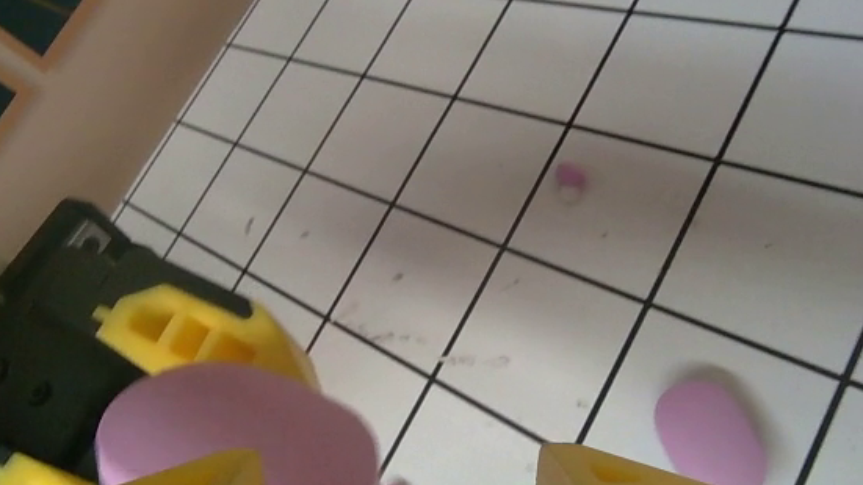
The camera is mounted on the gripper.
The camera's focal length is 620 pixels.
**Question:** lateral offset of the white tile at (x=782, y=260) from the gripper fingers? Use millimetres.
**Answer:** right 215 mm

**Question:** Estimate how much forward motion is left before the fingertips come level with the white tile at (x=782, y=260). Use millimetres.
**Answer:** 233 mm

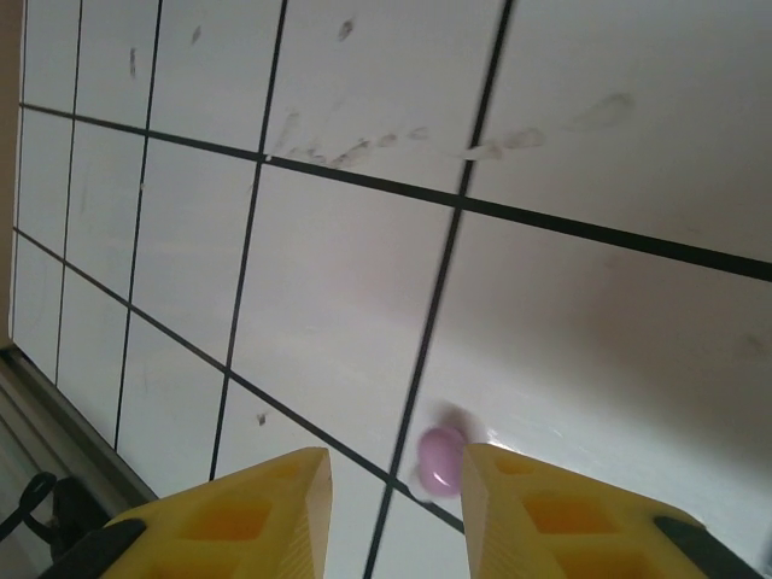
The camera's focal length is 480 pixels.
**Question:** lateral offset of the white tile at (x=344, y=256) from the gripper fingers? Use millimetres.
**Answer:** left 18 mm

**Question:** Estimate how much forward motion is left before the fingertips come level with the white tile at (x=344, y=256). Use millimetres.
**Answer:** 97 mm

